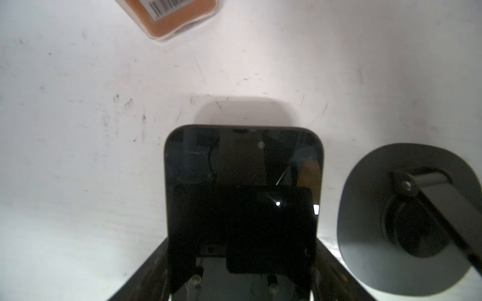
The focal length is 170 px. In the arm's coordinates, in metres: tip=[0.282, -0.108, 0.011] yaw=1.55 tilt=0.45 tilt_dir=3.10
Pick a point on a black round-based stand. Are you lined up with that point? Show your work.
Black round-based stand: at (402, 256)
Spot straight below the gripper: (238, 240)
Gap right in the image ≈ 0.093 m
Gap up in the image ≈ -0.009 m
Image right, in the arm's axes = (cos(yaw), sin(yaw)) = (cos(1.55), sin(1.55)) = (0.021, 1.000)
Image up, in the arm's axes = (-sin(yaw), cos(yaw)) = (-1.000, 0.021)
Move = gap right · image right + gap up · image up = 0.093 · (0.021, 1.000) + (-0.009) · (-1.000, 0.021) = (0.011, 0.093) m
New position = tip + move = (0.282, -0.108) + (0.011, 0.093) = (0.293, -0.015) m
Distance to move = √(0.011² + 0.093²) = 0.094 m
Lined up (within 0.02 m)? 0.094 ≥ 0.02, so no
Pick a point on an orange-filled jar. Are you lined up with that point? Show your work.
Orange-filled jar: at (163, 18)
Spot straight below the gripper: (238, 240)
Gap right in the image ≈ -0.034 m
Gap up in the image ≈ 0.107 m
Image right, in the arm's axes = (cos(yaw), sin(yaw)) = (cos(1.55), sin(1.55)) = (0.021, 1.000)
Image up, in the arm's axes = (-sin(yaw), cos(yaw)) = (-1.000, 0.021)
Move = gap right · image right + gap up · image up = -0.034 · (0.021, 1.000) + 0.107 · (-1.000, 0.021) = (-0.108, -0.032) m
New position = tip + move = (0.282, -0.108) + (-0.108, -0.032) = (0.174, -0.140) m
Distance to move = √((-0.108)² + (-0.032)²) = 0.113 m
Lined up (within 0.02 m)? 0.113 ≥ 0.02, so no
